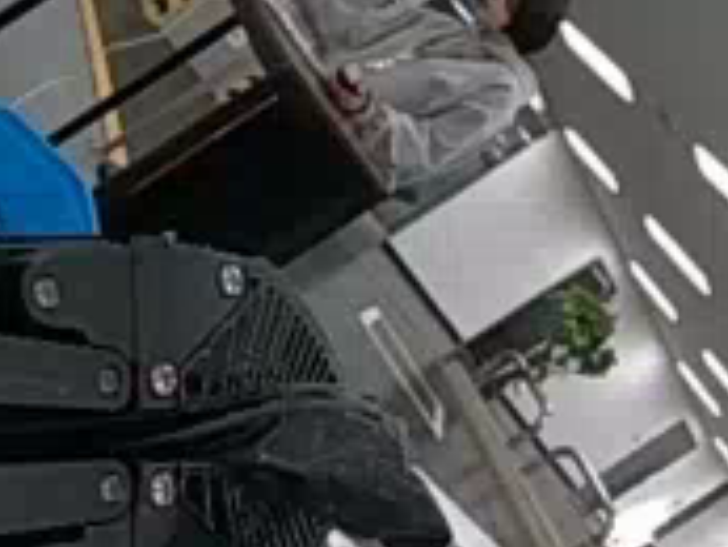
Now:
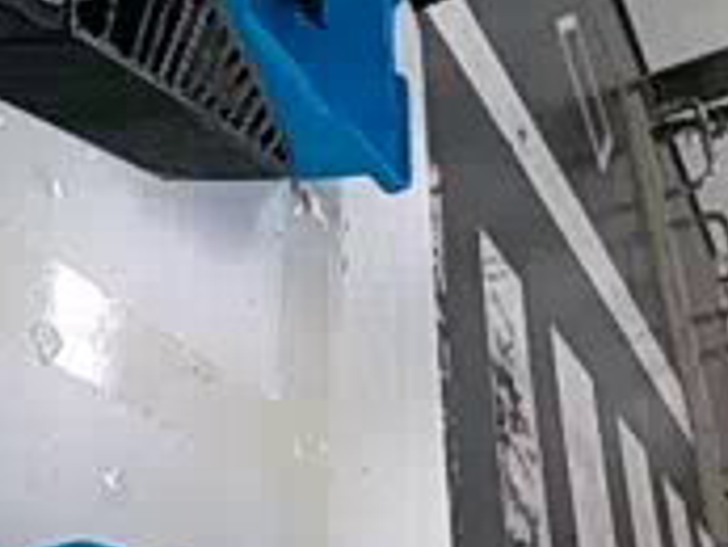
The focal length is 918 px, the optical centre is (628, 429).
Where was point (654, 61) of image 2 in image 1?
[465, 329]
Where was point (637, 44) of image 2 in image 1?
[445, 318]
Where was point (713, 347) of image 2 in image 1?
out of view
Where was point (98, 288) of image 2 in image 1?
out of view
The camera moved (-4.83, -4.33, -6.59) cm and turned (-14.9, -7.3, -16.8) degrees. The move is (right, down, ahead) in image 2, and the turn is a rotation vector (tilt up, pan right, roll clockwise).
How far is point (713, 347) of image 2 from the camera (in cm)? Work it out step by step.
Match in image 1: out of view, so can't triangulate
Depth by eye ≈ 819.6 cm
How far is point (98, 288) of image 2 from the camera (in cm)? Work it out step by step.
Match in image 1: out of view, so can't triangulate
Depth by eye ≈ 40.8 cm
